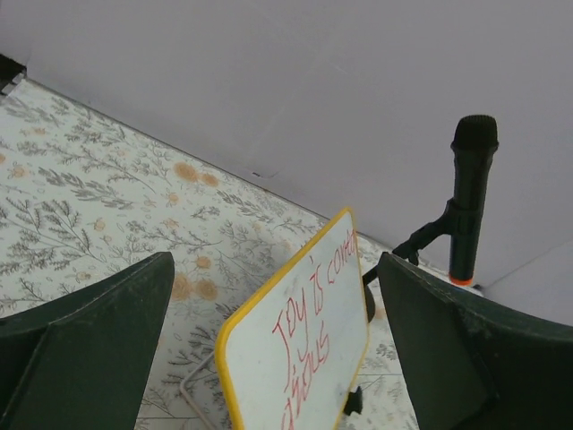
<question>How far does the surface at (103,191) lie from the point of view of this shot in mm? No need to be exact.</question>
<answer>~424 mm</answer>
<question>For the log: distance between the surface at (352,244) and the surface at (101,162) in mm? No need to be exact.</question>
<answer>~342 mm</answer>
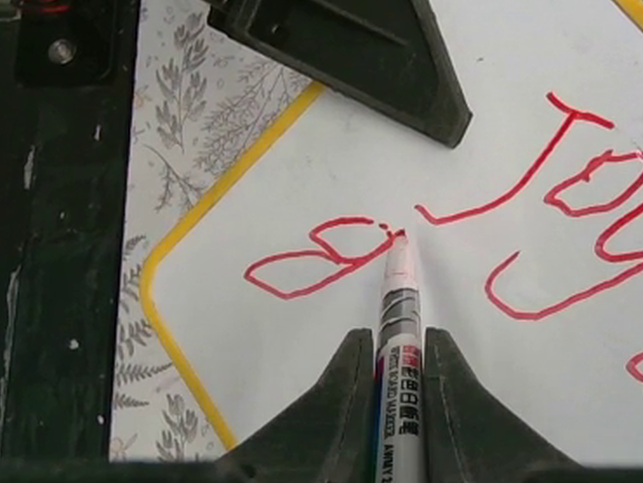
<question>How far does the surface at (103,6) lie from the point of view of this shot in mm? No need to be exact.</question>
<answer>~527 mm</answer>
<question>For the log: distance between the surface at (541,160) and the surface at (103,6) in mm? No need to be exact.</question>
<answer>~418 mm</answer>
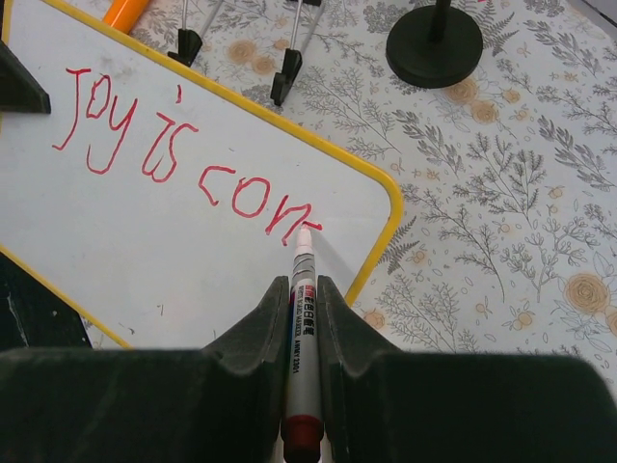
<question>How far does the surface at (216,330) lie from the point of view of this shot in mm? No need to be exact.</question>
<answer>~253 mm</answer>
<question>For the log: distance between the surface at (295,191) and the surface at (228,194) in mm? No need to be exact.</question>
<answer>~44 mm</answer>
